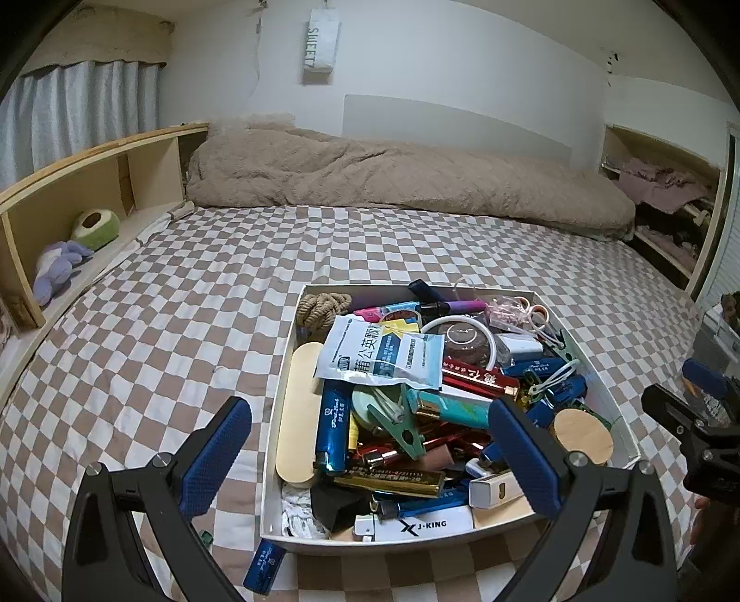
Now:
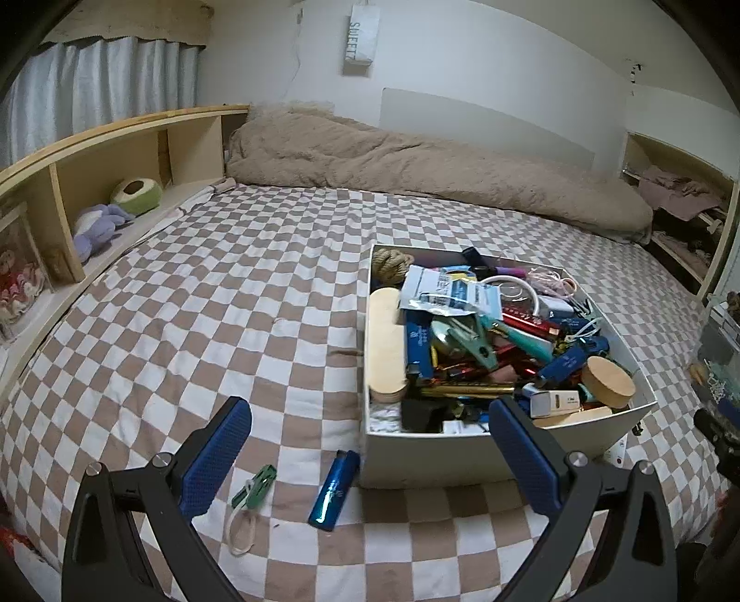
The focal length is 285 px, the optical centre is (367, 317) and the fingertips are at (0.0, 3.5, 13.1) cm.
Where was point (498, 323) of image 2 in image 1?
[428, 398]
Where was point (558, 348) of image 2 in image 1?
[521, 402]
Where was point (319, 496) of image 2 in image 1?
[252, 563]
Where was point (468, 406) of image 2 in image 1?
[385, 502]
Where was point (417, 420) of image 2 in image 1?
[326, 515]
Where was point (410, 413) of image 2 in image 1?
[319, 506]
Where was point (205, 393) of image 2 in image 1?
[147, 452]
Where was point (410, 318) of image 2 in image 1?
[330, 387]
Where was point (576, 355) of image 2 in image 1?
[540, 417]
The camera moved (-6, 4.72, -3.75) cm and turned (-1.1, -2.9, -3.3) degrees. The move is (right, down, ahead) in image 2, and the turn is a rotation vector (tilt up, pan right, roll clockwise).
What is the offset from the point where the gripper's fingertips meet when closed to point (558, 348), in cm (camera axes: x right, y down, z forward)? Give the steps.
Match in image 1: (521, 402)
Lens distortion: too large to triangulate
Depth by eye ≈ 24.0 cm
Right of the camera ≈ 19.5 cm
Down from the camera ≈ 3.1 cm
From the fingertips = (right, down, depth) - fingertips = (19.5, 3.1, 24.0) - (0.0, 3.5, 13.1) = (19.5, -0.4, 10.9) cm
Between the fingers? no
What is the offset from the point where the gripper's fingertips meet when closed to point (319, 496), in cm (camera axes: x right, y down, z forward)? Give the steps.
Match in image 1: (252, 563)
Lens distortion: too large to triangulate
Depth by eye ≈ 20.6 cm
Right of the camera ≈ -4.0 cm
Down from the camera ≈ 15.2 cm
From the fingertips = (right, down, depth) - fingertips = (-4.0, 15.2, 20.6) - (0.0, 3.5, 13.1) = (-4.0, 11.7, 7.5) cm
Between the fingers? no
